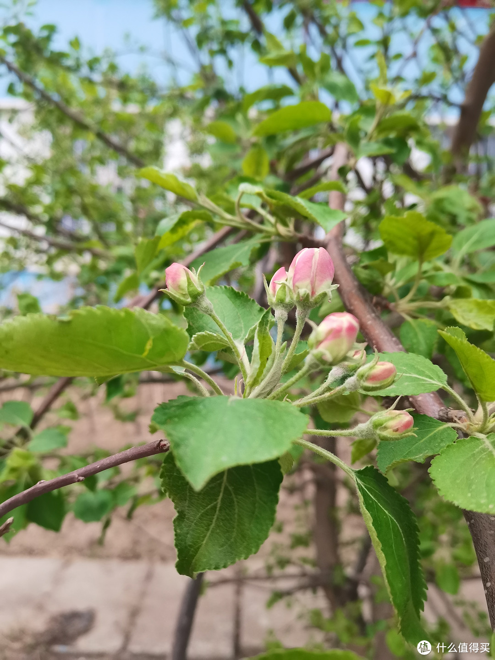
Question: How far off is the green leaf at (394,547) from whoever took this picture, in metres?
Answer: Depth: 0.194 m.

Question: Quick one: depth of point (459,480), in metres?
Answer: Roughly 0.185 m.

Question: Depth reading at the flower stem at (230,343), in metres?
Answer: 0.204 m or so.

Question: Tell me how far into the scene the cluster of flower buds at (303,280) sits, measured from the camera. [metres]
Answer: About 0.193 m.

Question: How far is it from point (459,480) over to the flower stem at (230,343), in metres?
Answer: Estimated: 0.085 m.

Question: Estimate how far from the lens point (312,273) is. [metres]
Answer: Its depth is about 0.193 m.

